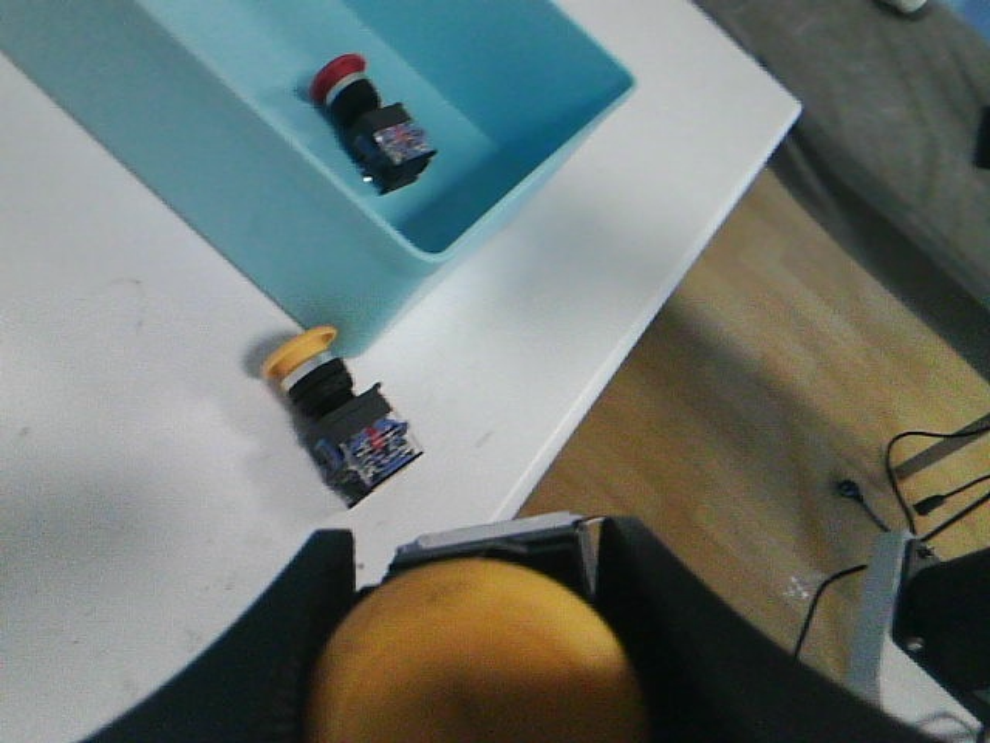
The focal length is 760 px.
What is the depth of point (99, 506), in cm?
30.5
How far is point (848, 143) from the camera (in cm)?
89.4
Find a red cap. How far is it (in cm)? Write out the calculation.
Pixel: (351, 62)
Opposite edges: (309, 95), (360, 55)
Size in pixels = √((360 - 309)² + (95 - 55)²) = 65 px
Actual size ≈ 4.0 cm
Distance = focal length · actual size / size in pixels = 760 · 4.0 / 65 = 46.8 cm
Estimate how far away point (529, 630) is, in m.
0.08
